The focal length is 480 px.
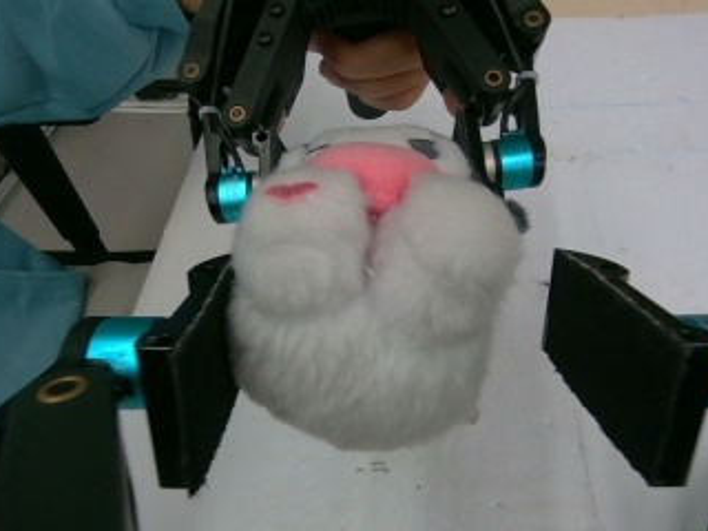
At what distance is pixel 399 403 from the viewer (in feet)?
0.240

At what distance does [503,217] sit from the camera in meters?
0.071

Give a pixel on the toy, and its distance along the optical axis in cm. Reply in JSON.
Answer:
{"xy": [368, 321], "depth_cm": 7.1}

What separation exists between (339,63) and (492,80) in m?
0.069

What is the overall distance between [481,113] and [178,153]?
4.772ft

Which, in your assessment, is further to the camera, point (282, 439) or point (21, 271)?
point (21, 271)

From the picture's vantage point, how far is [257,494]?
0.238 meters

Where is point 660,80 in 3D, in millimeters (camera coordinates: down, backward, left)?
(-153, -397, -254)

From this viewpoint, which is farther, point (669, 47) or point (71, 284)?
point (71, 284)

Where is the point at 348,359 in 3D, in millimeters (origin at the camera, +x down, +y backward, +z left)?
(14, -72, 1)

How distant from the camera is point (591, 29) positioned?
0.449 meters

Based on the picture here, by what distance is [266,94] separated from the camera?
14.3 centimetres

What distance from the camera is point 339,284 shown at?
0.229 feet

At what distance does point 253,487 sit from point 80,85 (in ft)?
0.887

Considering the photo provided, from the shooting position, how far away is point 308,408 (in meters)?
0.076

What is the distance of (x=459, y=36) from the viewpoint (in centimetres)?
14.4

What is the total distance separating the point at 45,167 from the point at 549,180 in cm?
58.0

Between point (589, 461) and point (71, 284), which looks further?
point (71, 284)
